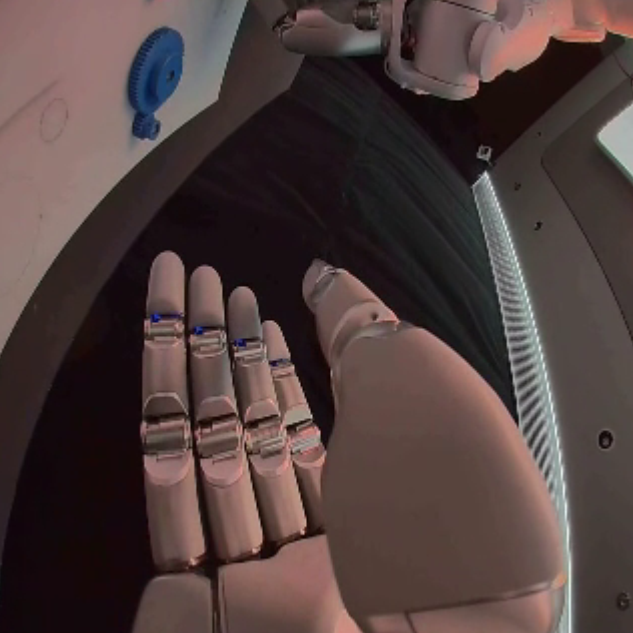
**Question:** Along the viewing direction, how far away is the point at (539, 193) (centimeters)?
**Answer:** 176.6 centimeters.

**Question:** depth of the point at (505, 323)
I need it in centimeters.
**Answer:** 176.4 centimeters.

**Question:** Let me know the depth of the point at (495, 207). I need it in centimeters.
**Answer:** 230.0 centimeters.

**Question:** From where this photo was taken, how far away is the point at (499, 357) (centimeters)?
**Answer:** 153.9 centimeters.

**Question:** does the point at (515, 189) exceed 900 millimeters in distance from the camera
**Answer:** Yep.

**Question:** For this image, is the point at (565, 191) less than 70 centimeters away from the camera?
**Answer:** Nope.

